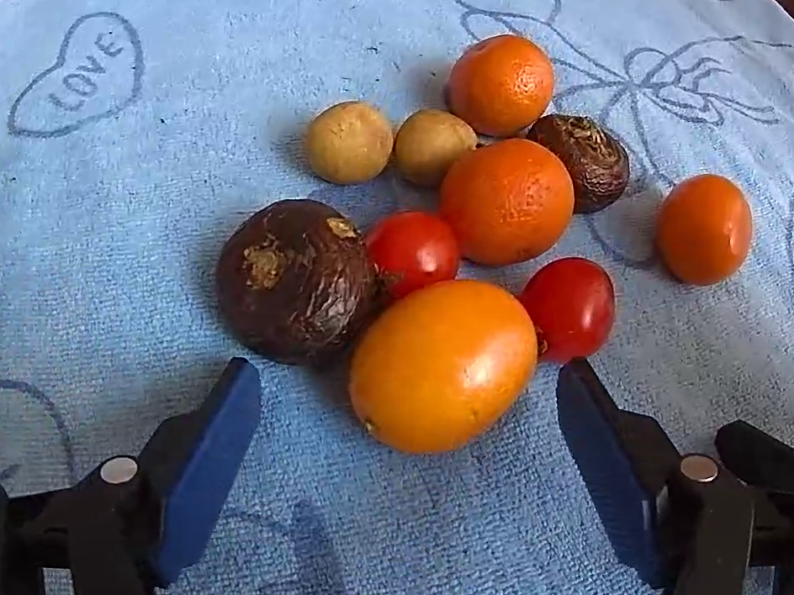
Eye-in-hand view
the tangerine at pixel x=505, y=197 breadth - 3.7cm
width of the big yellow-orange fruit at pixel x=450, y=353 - 4.4cm
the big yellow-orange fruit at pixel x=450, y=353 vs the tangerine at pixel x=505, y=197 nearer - the big yellow-orange fruit
